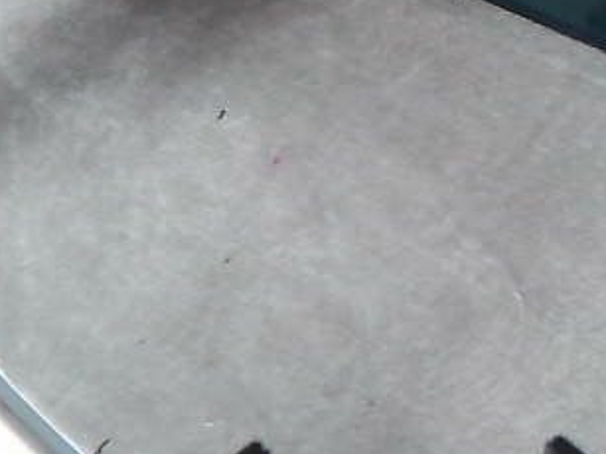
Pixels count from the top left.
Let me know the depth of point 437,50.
Roughly 387 mm.
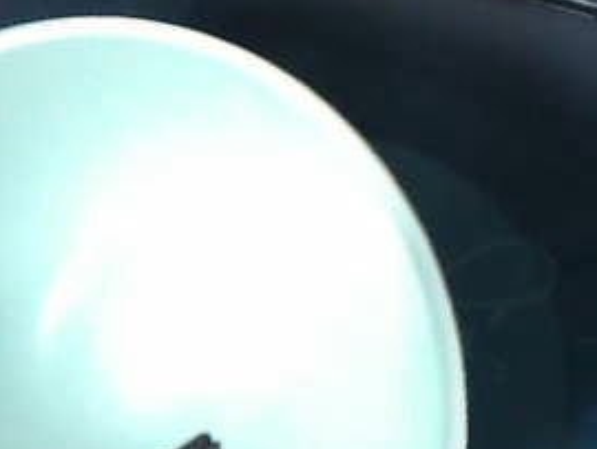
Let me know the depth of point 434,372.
Roughly 138 mm.
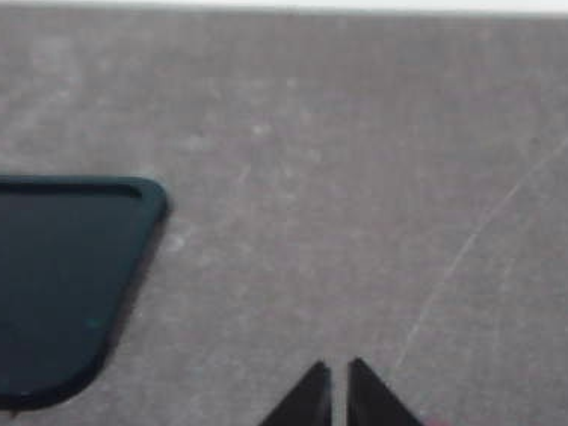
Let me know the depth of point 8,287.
Roughly 323 mm.
